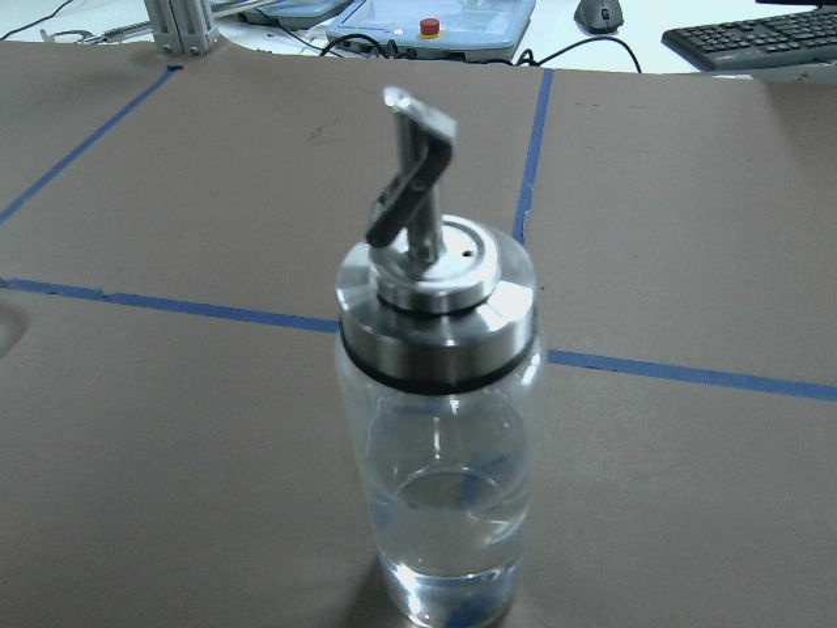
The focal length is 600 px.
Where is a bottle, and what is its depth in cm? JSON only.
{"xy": [437, 353], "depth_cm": 14.0}
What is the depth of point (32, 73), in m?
0.67
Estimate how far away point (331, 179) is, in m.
0.49
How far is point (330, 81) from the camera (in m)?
0.62
